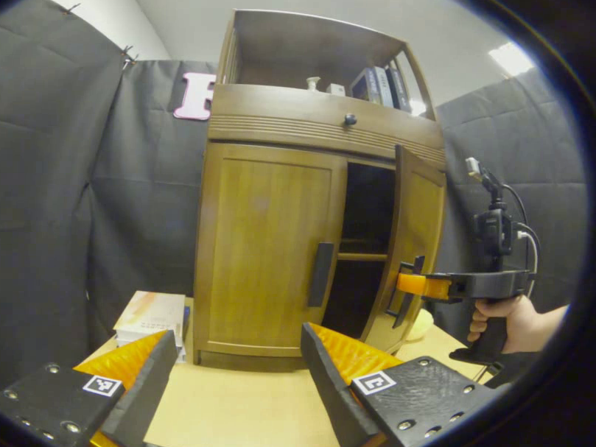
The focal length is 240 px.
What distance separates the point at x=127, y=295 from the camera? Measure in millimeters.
792
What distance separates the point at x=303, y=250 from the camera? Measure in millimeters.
472
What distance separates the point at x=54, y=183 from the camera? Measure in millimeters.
473
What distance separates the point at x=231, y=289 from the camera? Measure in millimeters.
450
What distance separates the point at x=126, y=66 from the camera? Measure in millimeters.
737
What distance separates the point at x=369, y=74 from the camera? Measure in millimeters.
615
